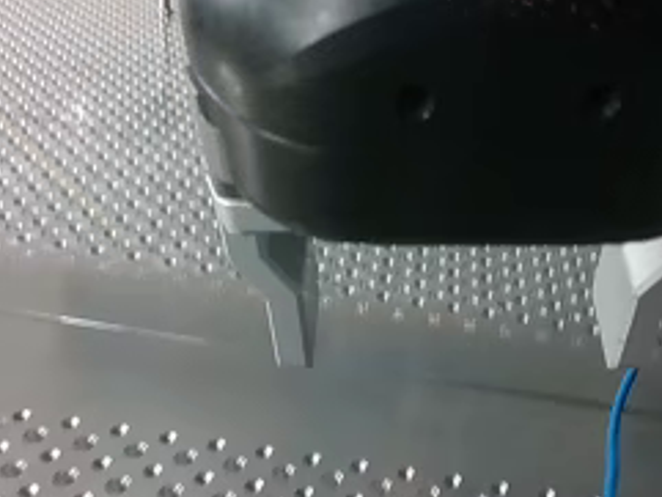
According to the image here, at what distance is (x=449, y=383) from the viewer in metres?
0.40

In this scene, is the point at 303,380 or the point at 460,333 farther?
the point at 460,333

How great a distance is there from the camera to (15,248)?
46.7 centimetres

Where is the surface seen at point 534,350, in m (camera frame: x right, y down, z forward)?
(0.108, 0.054, 0.434)

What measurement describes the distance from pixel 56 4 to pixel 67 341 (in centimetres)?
58.3

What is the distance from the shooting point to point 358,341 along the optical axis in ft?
1.39

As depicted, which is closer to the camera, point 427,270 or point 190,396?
point 190,396

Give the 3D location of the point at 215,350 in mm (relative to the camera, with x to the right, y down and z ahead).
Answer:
(-55, 49, 405)

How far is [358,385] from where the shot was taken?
15.42 inches

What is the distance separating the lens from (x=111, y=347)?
398 mm

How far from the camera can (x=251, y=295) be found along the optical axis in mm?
451

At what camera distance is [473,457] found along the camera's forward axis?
0.35 m

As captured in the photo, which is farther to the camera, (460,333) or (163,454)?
(460,333)

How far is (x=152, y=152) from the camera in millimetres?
597

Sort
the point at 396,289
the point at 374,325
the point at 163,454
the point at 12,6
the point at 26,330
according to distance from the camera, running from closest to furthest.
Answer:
the point at 163,454, the point at 26,330, the point at 374,325, the point at 396,289, the point at 12,6

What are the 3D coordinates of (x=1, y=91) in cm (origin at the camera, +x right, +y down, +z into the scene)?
(-24.6, -11.6, 66.2)

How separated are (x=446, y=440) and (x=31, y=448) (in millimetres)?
171

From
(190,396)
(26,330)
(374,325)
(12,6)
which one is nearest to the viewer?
(190,396)

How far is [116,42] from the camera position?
2.631ft

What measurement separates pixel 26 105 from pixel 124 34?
0.694ft

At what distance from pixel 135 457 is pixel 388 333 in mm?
149

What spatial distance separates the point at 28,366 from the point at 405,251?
0.750 feet

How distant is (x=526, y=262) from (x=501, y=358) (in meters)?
0.11
